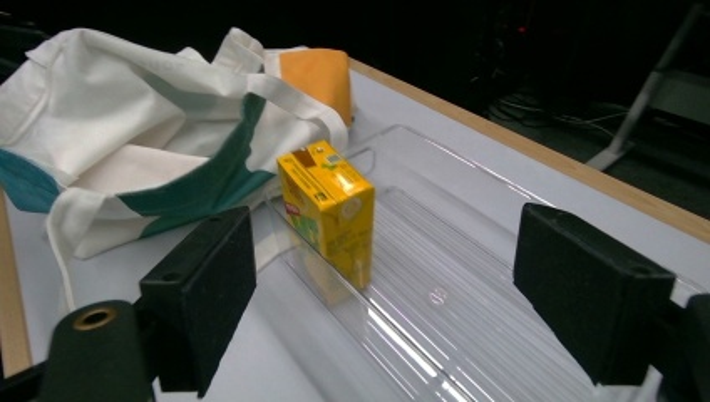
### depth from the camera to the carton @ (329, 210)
224 millimetres

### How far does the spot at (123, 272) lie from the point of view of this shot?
322 millimetres

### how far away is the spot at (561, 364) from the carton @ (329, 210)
204 millimetres

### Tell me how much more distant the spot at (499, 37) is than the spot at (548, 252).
1731 millimetres

